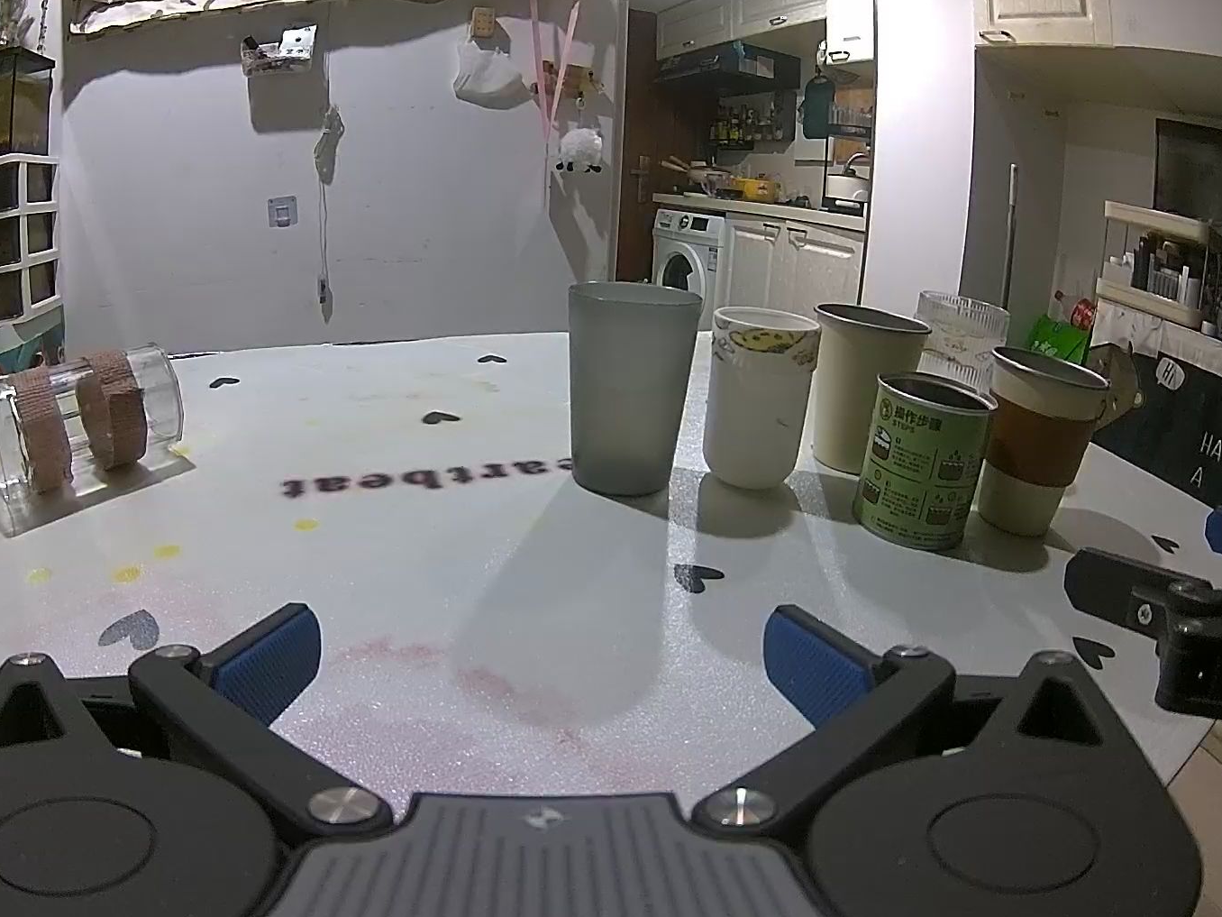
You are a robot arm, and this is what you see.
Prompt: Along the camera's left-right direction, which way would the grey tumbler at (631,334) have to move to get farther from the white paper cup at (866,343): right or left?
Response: left

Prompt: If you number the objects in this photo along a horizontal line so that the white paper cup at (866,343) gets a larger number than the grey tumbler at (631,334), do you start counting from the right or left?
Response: left

